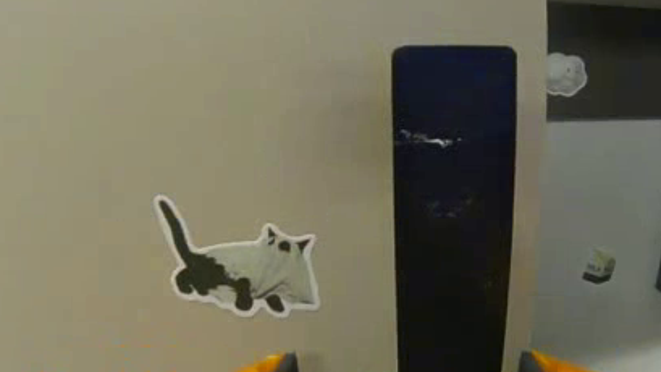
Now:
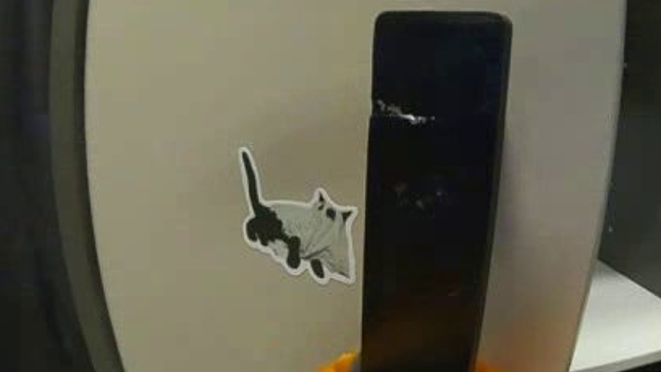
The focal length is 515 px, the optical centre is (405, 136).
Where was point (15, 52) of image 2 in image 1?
hidden
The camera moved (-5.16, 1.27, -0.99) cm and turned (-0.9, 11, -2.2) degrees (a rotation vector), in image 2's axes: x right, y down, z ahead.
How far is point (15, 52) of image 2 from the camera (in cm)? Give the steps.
In image 1: hidden, so can't triangulate
Depth by eye: about 62.1 cm
